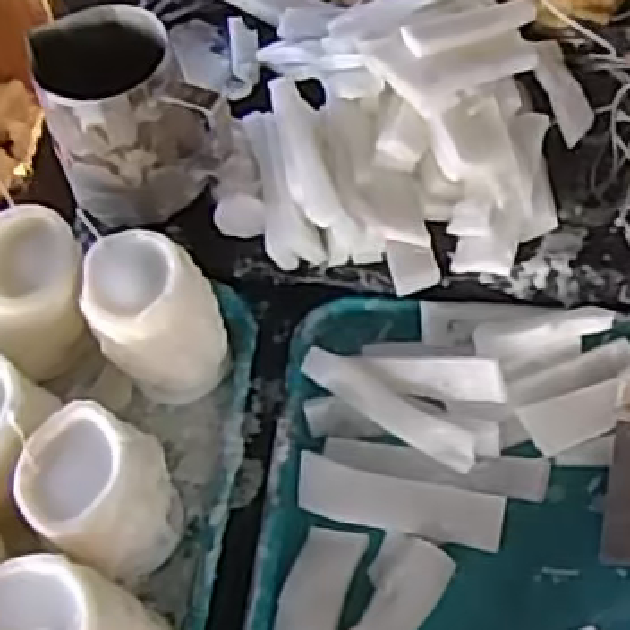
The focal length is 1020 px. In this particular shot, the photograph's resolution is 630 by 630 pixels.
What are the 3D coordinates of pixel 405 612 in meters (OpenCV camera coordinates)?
(0.048, 0.158, 0.549)

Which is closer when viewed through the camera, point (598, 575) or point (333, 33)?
point (598, 575)

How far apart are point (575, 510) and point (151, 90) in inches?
13.22

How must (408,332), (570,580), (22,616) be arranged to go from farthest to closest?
(408,332), (570,580), (22,616)

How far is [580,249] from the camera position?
600 millimetres

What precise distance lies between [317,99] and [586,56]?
0.177 m

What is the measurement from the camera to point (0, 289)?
56.4 centimetres

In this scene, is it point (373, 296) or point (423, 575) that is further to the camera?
point (373, 296)

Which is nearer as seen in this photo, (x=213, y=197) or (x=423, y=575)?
(x=423, y=575)

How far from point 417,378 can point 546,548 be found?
0.384ft

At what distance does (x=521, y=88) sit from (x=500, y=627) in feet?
1.028

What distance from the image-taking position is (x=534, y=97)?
61.6 centimetres

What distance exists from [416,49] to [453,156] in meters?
0.071

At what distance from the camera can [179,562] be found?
588mm

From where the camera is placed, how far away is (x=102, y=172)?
1.966ft

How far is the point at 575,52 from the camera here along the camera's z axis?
25.46 inches

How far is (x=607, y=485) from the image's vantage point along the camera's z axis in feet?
1.892

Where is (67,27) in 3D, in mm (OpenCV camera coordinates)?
(-147, -170, 597)

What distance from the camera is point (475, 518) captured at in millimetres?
568

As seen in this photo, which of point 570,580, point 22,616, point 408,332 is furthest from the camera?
point 408,332

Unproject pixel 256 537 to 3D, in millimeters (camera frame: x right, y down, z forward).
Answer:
(-33, 126, 588)

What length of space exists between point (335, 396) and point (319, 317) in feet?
0.170

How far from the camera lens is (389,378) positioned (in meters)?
0.601
